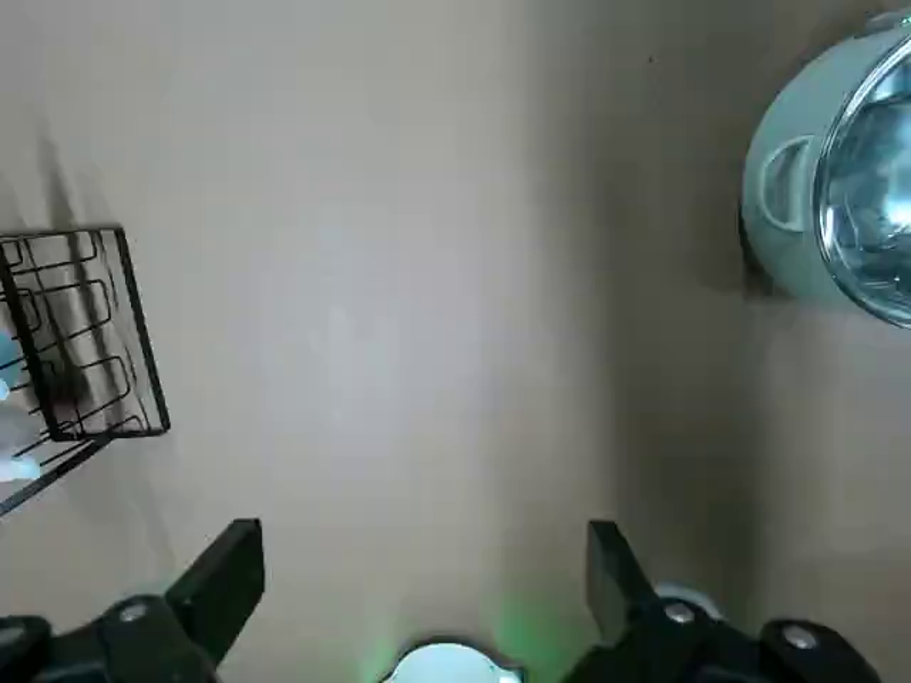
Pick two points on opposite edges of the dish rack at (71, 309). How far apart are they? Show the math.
True size ≈ 25.1 cm
Opposite edges: (85, 226), (85, 461)
Size in the image = 461 - 226 = 235 px
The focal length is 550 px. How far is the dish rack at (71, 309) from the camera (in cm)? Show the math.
Depth = focal length · true size / size in the image = 550 · 25.1 / 235 = 58.7 cm
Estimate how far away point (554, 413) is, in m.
0.605
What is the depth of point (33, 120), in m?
0.530
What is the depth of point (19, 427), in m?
0.601
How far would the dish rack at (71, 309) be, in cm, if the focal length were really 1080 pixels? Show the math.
Depth = focal length · true size / size in the image = 1080 · 25.1 / 235 = 115.4 cm
